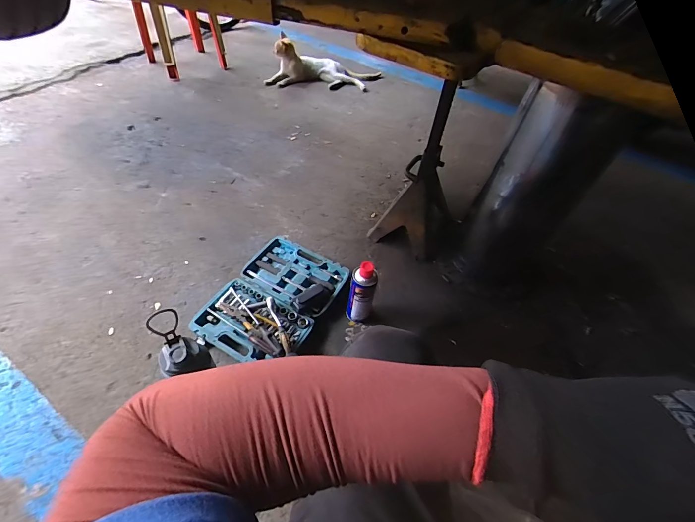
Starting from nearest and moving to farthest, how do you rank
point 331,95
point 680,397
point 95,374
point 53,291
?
point 680,397
point 95,374
point 53,291
point 331,95

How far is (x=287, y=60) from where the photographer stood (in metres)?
1.676

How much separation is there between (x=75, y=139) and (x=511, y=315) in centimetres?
169.0

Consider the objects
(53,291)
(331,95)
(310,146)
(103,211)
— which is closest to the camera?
(53,291)

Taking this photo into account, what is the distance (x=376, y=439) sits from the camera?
0.181 meters

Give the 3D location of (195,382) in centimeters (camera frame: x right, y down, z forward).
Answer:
(-9.4, 7.5, 21.3)

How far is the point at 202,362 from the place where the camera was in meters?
0.618

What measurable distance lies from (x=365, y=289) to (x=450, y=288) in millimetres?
313

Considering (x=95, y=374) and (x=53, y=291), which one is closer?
(x=95, y=374)

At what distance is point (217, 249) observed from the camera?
1067 mm

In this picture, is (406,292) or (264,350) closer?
(264,350)

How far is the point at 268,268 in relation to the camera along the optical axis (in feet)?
3.299

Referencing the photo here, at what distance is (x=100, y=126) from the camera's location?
4.657ft

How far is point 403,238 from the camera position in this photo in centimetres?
106.1

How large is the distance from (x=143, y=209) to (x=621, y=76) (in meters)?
1.267

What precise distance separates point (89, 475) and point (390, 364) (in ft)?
0.532

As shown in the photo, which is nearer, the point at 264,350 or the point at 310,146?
the point at 264,350

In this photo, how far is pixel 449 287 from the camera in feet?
3.319

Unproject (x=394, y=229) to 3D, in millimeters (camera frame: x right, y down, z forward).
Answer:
(144, -97, 1061)

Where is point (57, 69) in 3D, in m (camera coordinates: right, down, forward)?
(-1.378, -0.910, 1.638)

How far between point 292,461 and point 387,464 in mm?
51

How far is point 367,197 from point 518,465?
113.7 cm

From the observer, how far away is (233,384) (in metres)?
0.205
